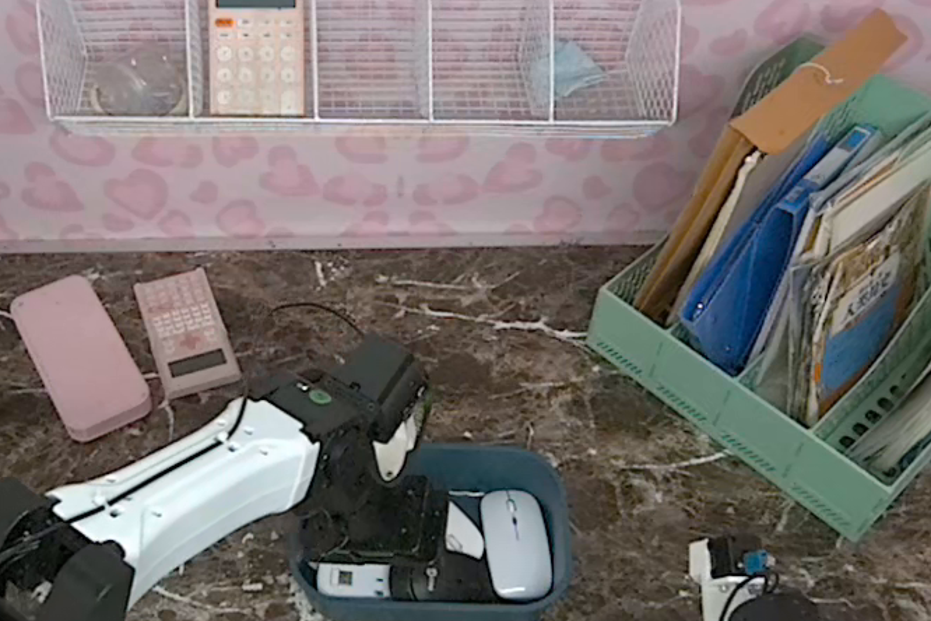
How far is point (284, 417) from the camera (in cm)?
66.1
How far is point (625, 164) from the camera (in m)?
1.19
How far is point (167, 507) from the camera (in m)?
0.56
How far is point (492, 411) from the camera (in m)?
1.08
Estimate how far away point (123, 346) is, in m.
1.11
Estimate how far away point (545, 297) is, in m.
1.18
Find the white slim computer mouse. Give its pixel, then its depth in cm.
(519, 555), 95.2 cm
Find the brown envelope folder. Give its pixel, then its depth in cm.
(777, 118), 85.7 cm
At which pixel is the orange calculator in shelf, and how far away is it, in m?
(256, 27), 0.951 m
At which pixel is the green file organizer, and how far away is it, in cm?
(836, 320), 94.4 cm
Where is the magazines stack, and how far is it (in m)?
(861, 255), 0.914 m
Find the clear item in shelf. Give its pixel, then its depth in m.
(133, 87), 0.949 m
